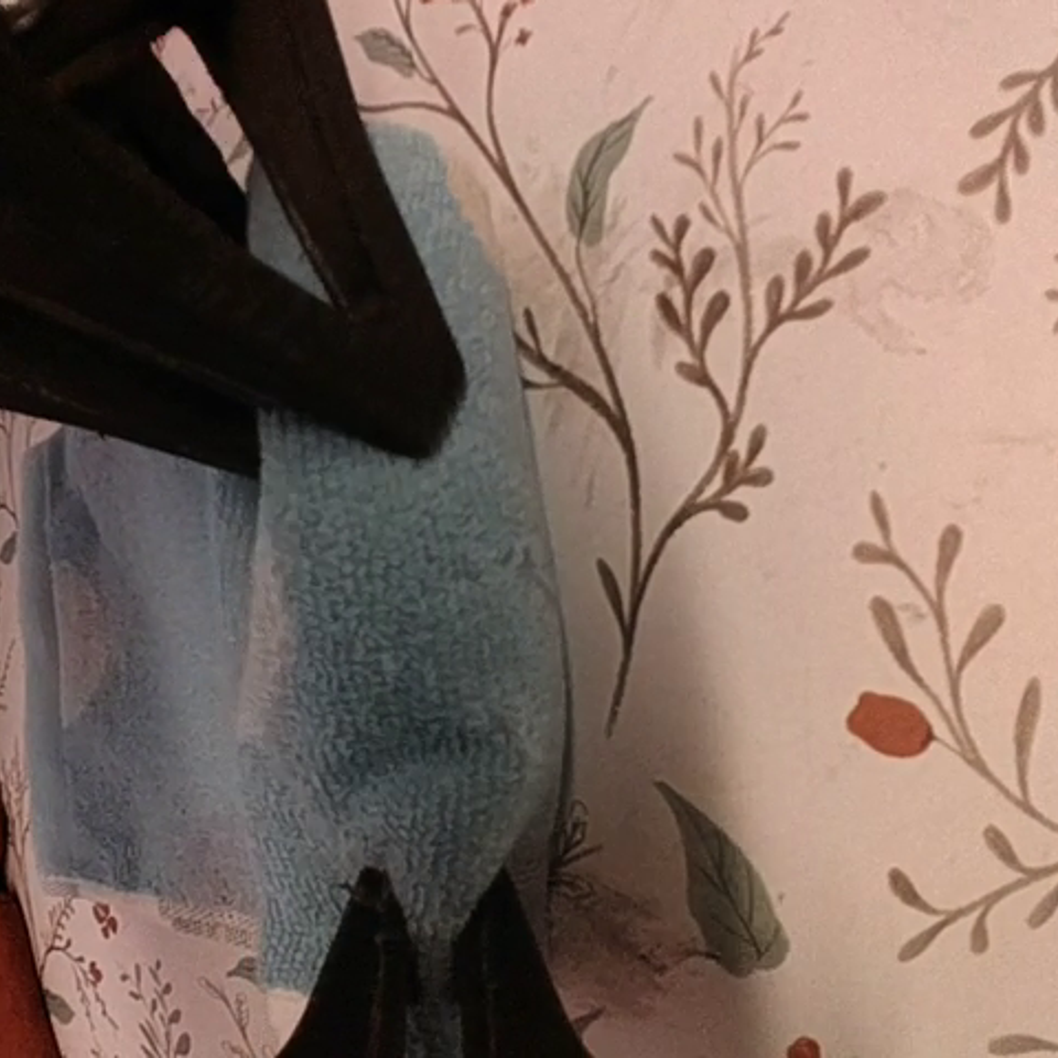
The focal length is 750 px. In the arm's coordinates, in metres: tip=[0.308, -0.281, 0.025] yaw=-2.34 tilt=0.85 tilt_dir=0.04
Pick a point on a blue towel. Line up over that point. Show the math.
Blue towel: at (329, 684)
Where the gripper would land: (526, 854)
Offset right in the image ≈ 0.001 m
Offset up in the image ≈ 0.032 m
Image right, in the arm's axes = (cos(yaw), sin(yaw)) = (cos(-2.34), sin(-2.34)) = (-0.696, -0.718)
Image up, in the arm's axes = (-sin(yaw), cos(yaw)) = (0.718, -0.696)
Move = offset right × image right + offset up × image up = 0.001 × (-0.696, -0.718) + 0.032 × (0.718, -0.696) = (0.022, -0.023) m
Target = tip + move = (0.308, -0.281) + (0.022, -0.023) = (0.330, -0.304) m
Length of the move = √(0.022² + (-0.023)²) = 0.032 m
Lined up before the move (within 0.02 m)? 0.032 ≥ 0.02, so no
